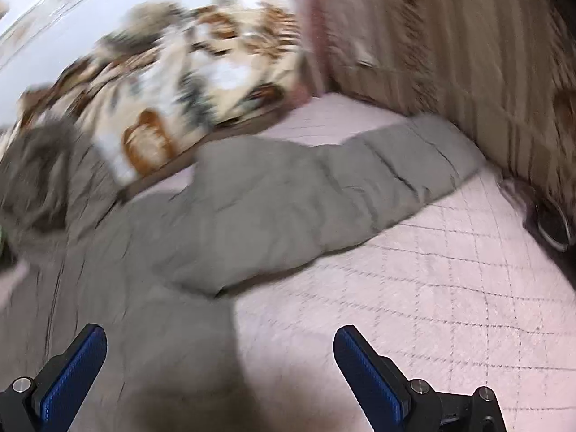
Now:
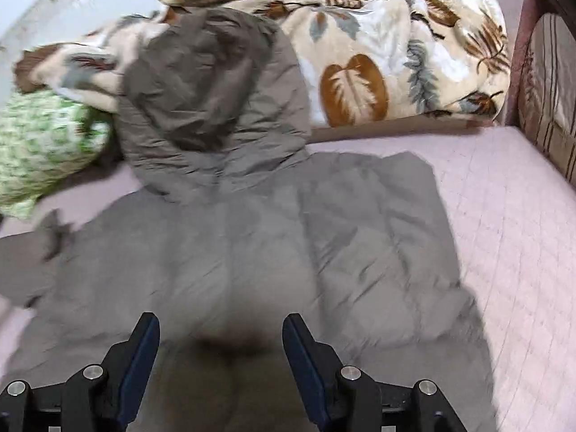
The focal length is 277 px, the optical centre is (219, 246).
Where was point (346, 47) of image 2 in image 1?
[133, 110]
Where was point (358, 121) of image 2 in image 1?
[159, 164]
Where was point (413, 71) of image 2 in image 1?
[186, 102]
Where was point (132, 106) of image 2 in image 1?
[2, 213]
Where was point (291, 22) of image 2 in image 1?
[94, 106]
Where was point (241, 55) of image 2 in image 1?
[55, 153]
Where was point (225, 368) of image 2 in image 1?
hidden
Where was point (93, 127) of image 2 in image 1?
out of view
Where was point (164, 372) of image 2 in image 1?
[38, 377]
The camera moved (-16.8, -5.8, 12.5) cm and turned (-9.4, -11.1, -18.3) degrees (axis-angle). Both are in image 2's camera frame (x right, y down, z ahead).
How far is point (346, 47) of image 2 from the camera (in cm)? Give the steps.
Match in image 1: (133, 110)
Lens distortion: too large to triangulate
Estimated depth ≈ 30.5 cm
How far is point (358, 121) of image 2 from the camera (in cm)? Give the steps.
Match in image 1: (159, 164)
Lens distortion: too large to triangulate
Estimated depth ≈ 35.3 cm
